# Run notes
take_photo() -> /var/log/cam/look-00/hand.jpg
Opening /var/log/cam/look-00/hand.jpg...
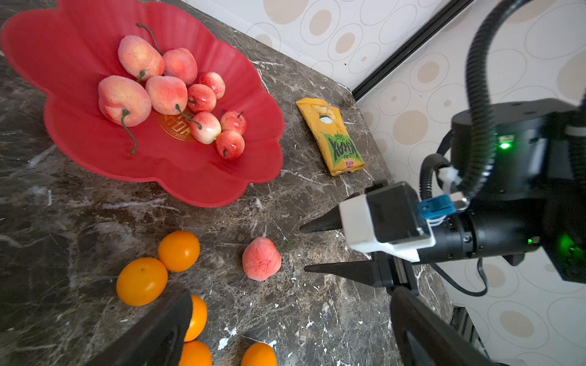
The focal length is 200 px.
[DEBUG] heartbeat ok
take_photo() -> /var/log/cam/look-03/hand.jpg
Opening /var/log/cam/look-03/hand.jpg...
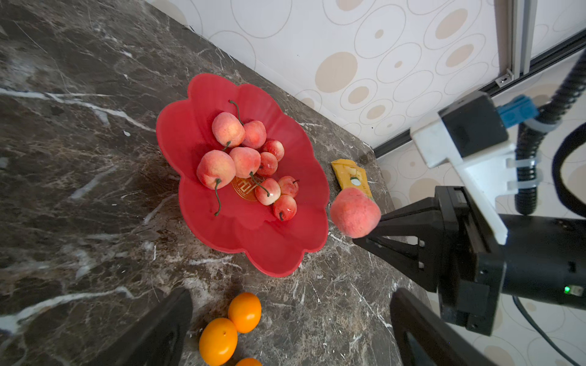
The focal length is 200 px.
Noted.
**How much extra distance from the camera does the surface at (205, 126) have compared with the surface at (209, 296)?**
~5.7cm.

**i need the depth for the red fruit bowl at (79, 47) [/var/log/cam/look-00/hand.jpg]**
~19.0cm.

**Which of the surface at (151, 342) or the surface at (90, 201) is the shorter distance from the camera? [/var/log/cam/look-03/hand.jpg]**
The surface at (151, 342).

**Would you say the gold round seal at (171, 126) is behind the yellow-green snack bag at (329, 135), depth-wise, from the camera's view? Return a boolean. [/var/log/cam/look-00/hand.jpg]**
False

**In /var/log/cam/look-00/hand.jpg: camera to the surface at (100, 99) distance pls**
~19.1cm.

